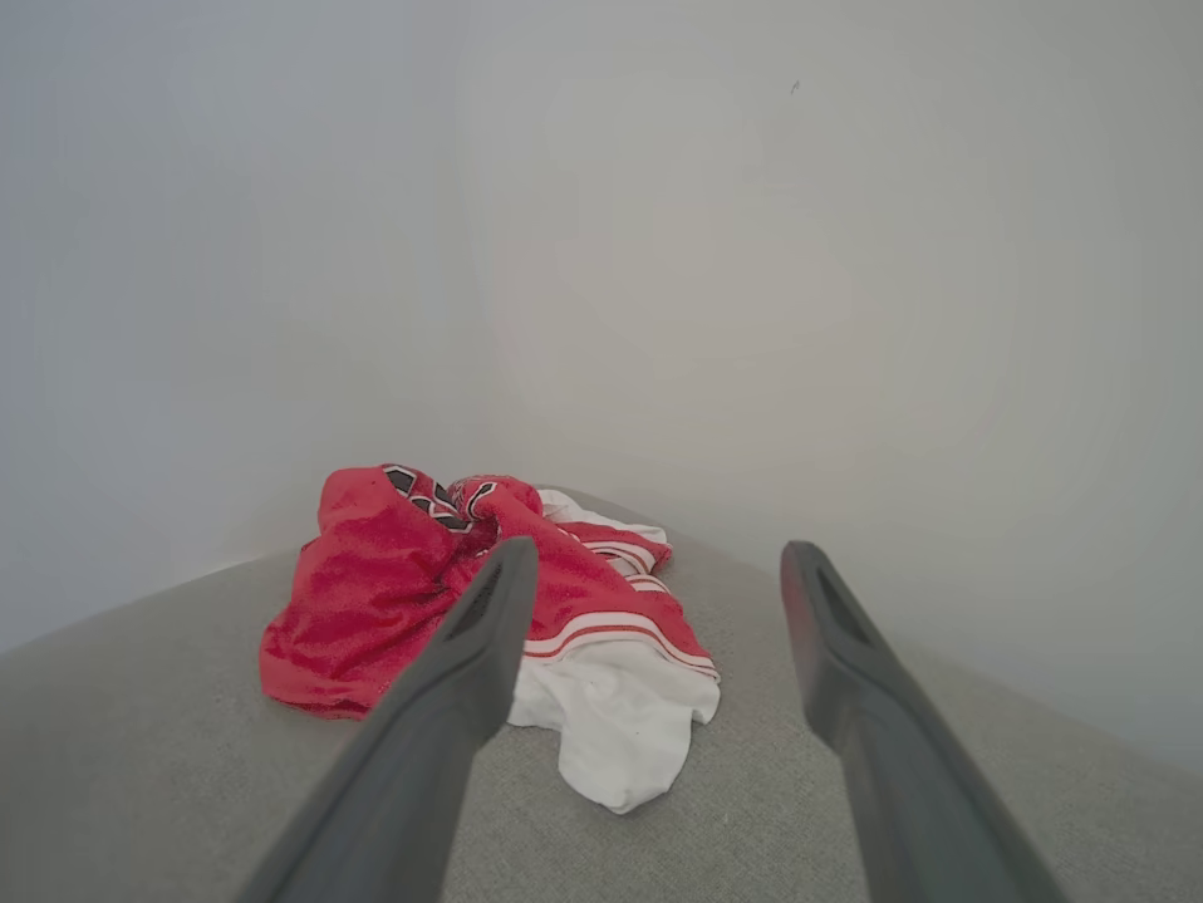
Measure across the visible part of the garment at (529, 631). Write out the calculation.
Real size ≈ 24.7 cm
Opposite edges: (299, 556), (720, 694)
Size in pixels = √((720 − 299)² + (694 − 556)²) = 443 px
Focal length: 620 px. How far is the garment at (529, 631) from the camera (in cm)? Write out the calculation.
Depth = focal length × real size / size in pixels = 620 × 24.7 / 443 = 34.6 cm
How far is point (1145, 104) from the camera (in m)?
0.33
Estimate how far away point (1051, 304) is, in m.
0.38
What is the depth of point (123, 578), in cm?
77.4
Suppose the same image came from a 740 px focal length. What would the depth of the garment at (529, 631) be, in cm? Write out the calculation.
Depth = focal length × real size / size in pixels = 740 × 24.7 / 443 = 41.3 cm
